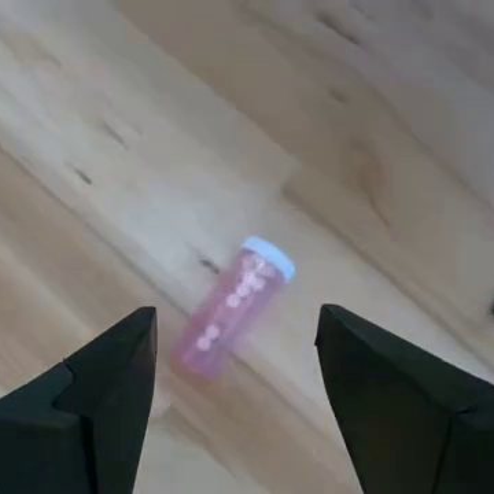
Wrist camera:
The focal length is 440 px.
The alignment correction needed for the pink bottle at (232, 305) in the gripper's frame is 5 millimeters to the right and 43 millimeters down.
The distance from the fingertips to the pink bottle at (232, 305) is 100 millimeters.
